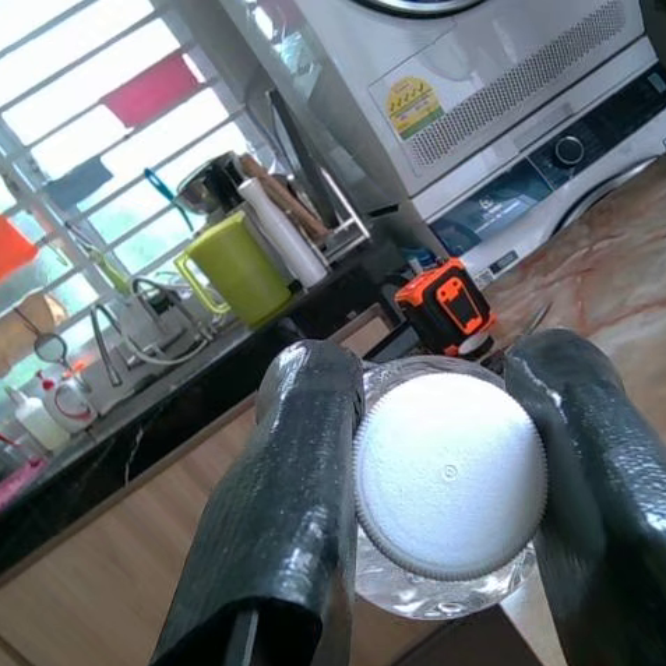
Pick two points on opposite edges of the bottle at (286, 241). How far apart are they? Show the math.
Actual span ~ 22.2 cm
Opposite edges: (240, 184), (319, 281)
Span in pixels = sqrt((319 - 240)**2 + (281 - 184)**2) = 125 px
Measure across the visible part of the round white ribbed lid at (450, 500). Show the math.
Actual span ~ 2.9 cm
Opposite edges: (450, 373), (450, 578)
Span in pixels = 578 - 373 = 205 px
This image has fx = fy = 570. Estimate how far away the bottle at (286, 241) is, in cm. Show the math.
Distance = focal length * actual span / span in pixels = 570 * 22.2 / 125 = 101.2 cm
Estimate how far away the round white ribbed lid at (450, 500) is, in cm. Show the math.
Distance = focal length * actual span / span in pixels = 570 * 2.9 / 205 = 8.1 cm
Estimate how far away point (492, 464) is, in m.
0.079
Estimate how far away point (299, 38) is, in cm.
97.4
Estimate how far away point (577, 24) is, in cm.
96.3
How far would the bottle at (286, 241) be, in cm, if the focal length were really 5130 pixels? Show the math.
Distance = focal length * actual span / span in pixels = 5130 * 22.2 / 125 = 911.1 cm
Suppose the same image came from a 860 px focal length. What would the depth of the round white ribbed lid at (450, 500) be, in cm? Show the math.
Distance = focal length * actual span / span in pixels = 860 * 2.9 / 205 = 12.2 cm
